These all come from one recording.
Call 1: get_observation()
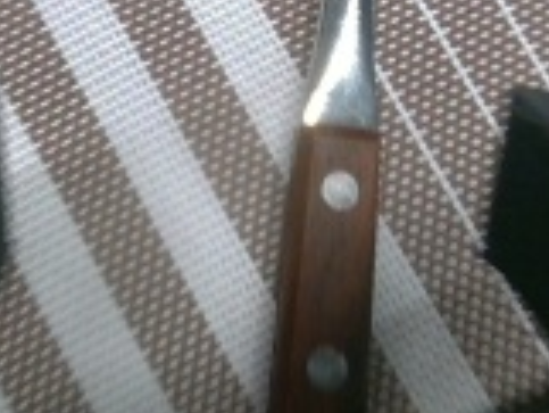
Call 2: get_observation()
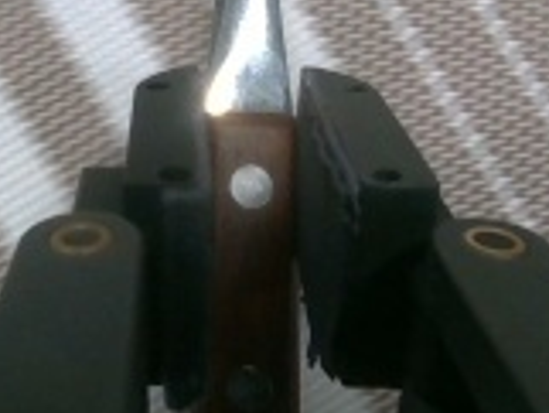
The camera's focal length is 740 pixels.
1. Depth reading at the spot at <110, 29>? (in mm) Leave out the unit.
106
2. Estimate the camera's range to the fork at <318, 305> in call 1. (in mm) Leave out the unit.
103
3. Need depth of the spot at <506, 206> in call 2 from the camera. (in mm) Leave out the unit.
113
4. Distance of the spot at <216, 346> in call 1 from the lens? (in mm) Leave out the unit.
115
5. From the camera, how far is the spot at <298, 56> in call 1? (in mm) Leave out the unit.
123
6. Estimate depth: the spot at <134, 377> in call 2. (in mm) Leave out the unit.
60
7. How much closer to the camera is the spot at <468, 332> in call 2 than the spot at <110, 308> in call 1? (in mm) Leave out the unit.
41
